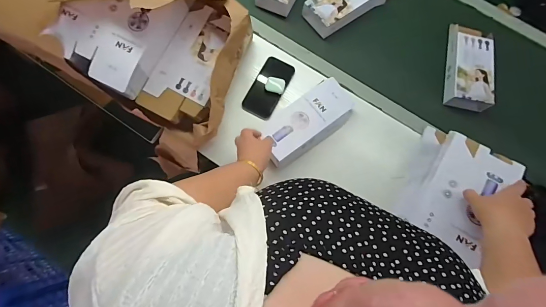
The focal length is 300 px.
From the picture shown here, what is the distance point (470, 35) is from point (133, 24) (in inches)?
32.05

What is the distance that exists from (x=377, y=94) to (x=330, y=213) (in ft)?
1.712

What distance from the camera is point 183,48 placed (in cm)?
69.8

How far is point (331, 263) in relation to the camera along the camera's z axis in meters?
0.297

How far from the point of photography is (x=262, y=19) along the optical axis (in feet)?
2.707

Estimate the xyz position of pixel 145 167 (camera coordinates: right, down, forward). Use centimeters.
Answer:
(-53.0, 5.8, 124.0)

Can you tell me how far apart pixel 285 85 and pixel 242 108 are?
12.5 cm

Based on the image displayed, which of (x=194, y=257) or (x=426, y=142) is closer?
(x=194, y=257)

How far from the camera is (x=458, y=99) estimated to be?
0.766 m

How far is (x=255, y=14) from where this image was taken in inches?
32.15

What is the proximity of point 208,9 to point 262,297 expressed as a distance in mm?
682

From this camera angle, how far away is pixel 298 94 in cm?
76.2

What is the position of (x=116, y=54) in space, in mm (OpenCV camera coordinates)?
(-330, -208, 614)

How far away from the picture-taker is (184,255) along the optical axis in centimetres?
24.2

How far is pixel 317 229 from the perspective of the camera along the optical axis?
1.054 feet

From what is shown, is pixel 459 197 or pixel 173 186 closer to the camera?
pixel 173 186

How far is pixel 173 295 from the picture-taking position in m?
0.208

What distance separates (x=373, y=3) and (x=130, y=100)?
67.9 centimetres

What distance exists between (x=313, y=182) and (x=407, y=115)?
50.5 centimetres

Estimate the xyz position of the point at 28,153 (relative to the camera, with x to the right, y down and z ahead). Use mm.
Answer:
(-1073, 0, 1286)

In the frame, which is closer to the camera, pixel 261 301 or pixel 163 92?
pixel 261 301

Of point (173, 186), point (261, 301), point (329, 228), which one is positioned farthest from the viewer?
point (173, 186)

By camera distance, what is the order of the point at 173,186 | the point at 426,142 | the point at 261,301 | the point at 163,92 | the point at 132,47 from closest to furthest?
the point at 261,301 < the point at 173,186 < the point at 132,47 < the point at 163,92 < the point at 426,142
